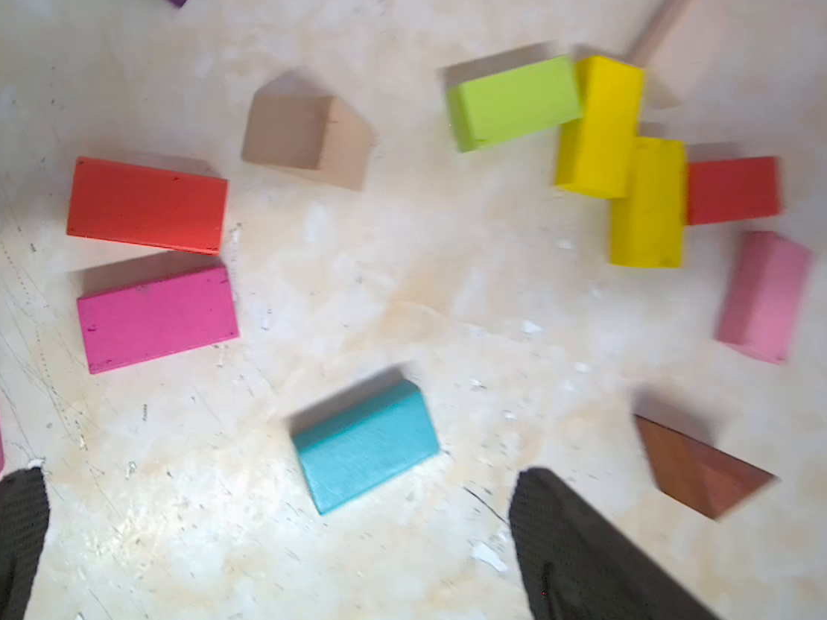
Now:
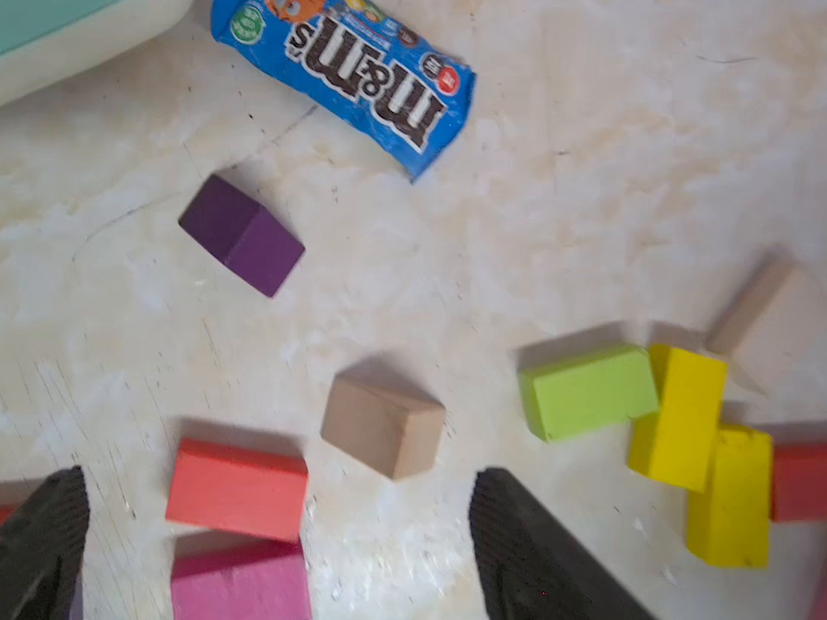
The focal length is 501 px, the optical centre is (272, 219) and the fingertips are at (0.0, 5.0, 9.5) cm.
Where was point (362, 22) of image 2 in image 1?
out of view
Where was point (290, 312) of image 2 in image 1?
[201, 25]
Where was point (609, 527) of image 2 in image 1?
[538, 247]
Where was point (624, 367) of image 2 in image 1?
[549, 71]
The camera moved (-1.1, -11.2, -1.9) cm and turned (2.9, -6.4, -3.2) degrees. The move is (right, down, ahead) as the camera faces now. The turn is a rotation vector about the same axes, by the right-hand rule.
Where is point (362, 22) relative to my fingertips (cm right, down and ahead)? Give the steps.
In image 1: out of view, so can't triangulate
Estimated depth ≈ 23.9 cm
Right of the camera ≈ 4.3 cm
Down from the camera ≈ -8.8 cm
From the fingertips = (right, down, depth) − fingertips = (4.3, -8.8, 23.9) − (0.0, 5.0, 9.5) = (4.3, -13.8, 14.4) cm
Between the fingers? no
